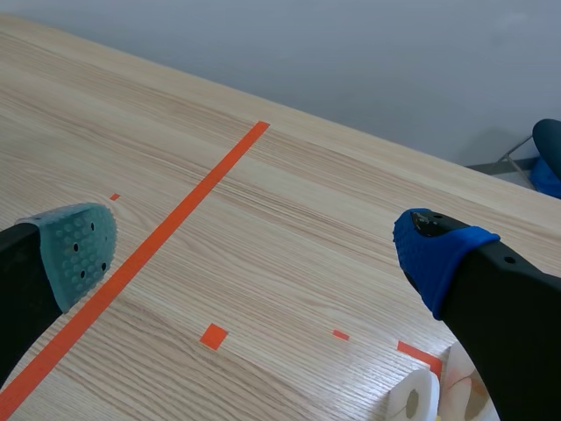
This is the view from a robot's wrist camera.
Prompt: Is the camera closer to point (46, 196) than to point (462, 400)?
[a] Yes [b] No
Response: b

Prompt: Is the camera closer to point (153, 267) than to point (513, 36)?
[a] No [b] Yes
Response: b

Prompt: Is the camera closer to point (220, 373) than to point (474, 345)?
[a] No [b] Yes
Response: a

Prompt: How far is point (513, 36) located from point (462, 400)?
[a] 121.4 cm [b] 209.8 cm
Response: a

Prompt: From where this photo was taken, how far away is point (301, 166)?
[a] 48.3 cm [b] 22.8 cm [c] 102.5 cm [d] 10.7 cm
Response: a

